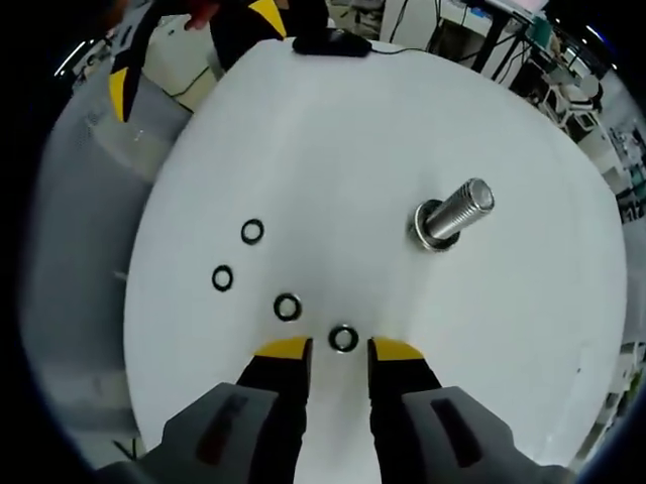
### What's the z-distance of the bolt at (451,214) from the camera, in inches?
Approximately 4.0 in

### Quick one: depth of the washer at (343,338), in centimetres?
Approximately 12.9 cm

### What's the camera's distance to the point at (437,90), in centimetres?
Approximately 18.8 cm

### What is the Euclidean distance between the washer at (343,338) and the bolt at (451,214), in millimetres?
Approximately 99 mm

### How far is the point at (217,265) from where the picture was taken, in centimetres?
Approximately 14.1 cm

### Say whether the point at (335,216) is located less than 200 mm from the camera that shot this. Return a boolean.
True

